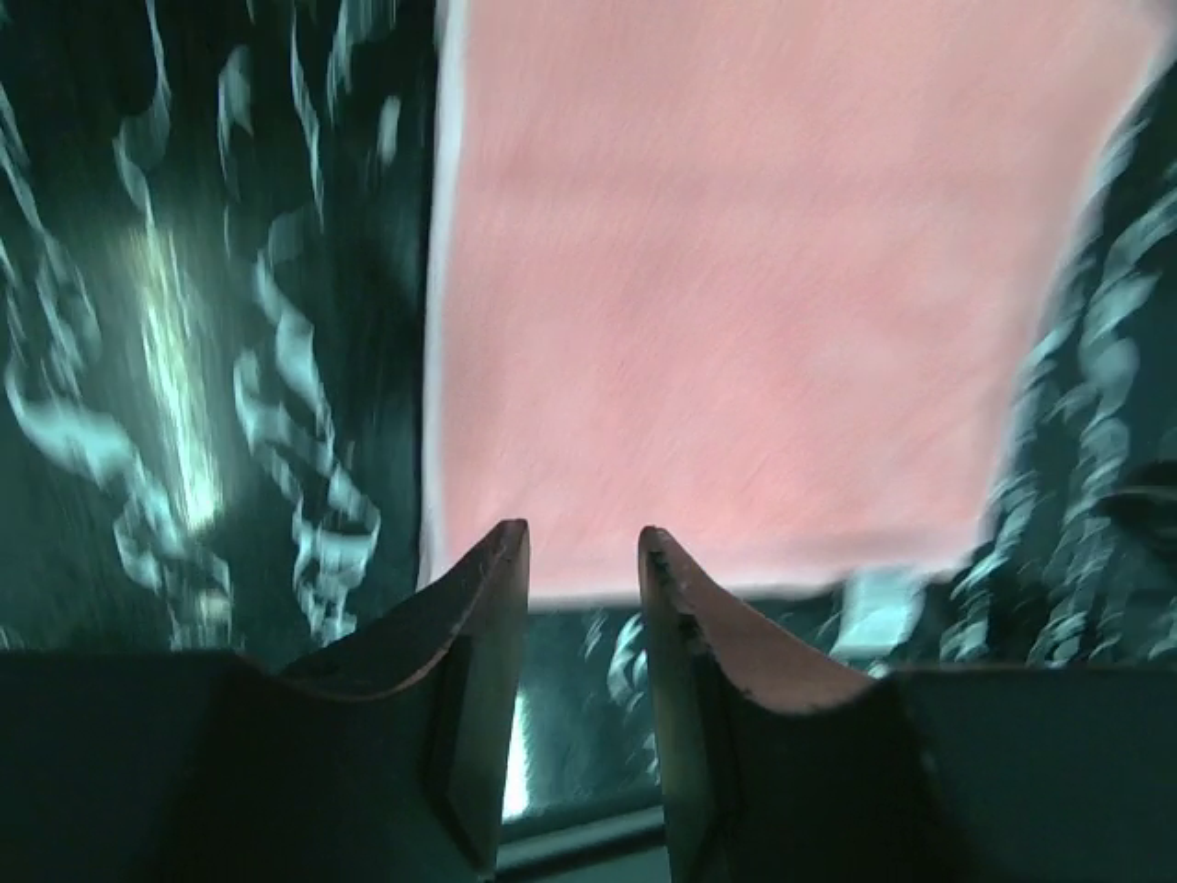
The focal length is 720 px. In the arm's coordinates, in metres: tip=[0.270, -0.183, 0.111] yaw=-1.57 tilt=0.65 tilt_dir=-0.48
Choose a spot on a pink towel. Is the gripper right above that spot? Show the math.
Pink towel: at (749, 238)
Going straight down, the gripper lands at: (488, 423)
Gap right in the image ≈ 0.091 m
Gap up in the image ≈ 0.060 m
Image right, in the arm's axes = (cos(yaw), sin(yaw)) = (cos(-1.57), sin(-1.57)) = (0.001, -1.000)
Image up, in the arm's axes = (-sin(yaw), cos(yaw)) = (1.000, 0.001)
Move = gap right * image right + gap up * image up = 0.091 * (0.001, -1.000) + 0.060 * (1.000, 0.001) = (0.060, -0.091) m
Goal = tip + move = (0.270, -0.183) + (0.060, -0.091) = (0.330, -0.274) m
Distance to move = sqrt(0.060^2 + (-0.091)^2) = 0.109 m
Lined up (within 0.02 m)? 0.109 >= 0.02, so no
